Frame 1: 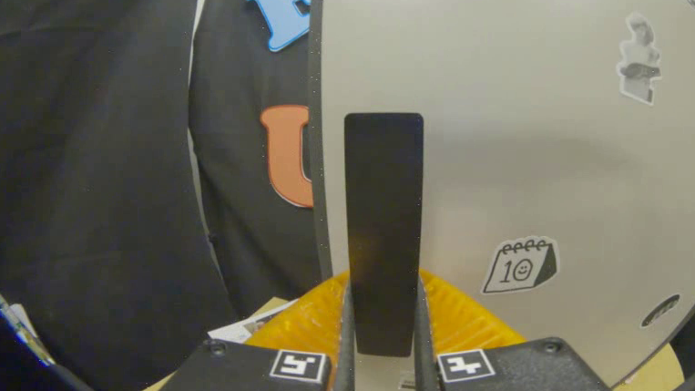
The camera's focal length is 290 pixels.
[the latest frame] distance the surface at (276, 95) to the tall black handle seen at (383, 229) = 72.9 centimetres.
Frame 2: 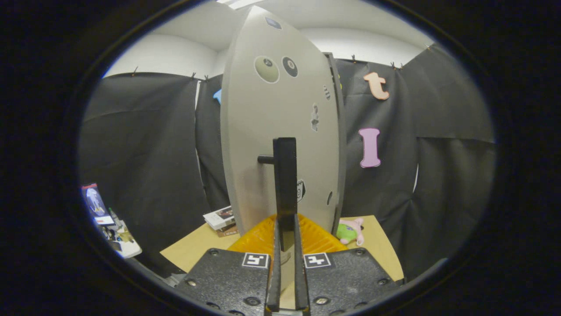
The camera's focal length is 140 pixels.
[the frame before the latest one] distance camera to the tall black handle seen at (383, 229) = 13.1 centimetres.
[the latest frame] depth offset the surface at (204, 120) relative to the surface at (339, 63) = 23.1 centimetres.
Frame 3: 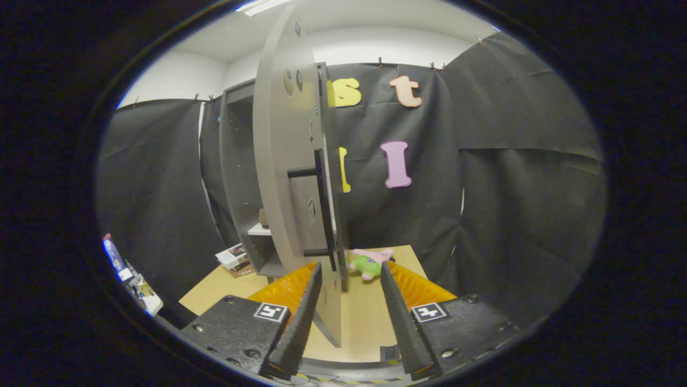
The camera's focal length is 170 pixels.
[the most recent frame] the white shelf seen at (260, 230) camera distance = 58.1 centimetres.
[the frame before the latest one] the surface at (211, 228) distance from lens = 74.8 centimetres.
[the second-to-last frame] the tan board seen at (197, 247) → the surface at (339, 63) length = 178.5 centimetres.
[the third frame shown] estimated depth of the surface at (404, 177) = 102.9 centimetres.
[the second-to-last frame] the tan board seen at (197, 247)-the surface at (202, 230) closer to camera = The tan board seen at (197, 247).
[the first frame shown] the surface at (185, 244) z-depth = 82.3 centimetres.
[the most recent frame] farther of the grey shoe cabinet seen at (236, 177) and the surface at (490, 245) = The surface at (490, 245).
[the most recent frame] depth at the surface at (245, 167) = 61.8 centimetres.
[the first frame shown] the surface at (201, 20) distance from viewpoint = 75.3 centimetres.
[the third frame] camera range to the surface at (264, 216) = 57.1 centimetres.
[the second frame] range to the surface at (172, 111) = 84.4 centimetres.
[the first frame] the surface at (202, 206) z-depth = 88.5 centimetres.
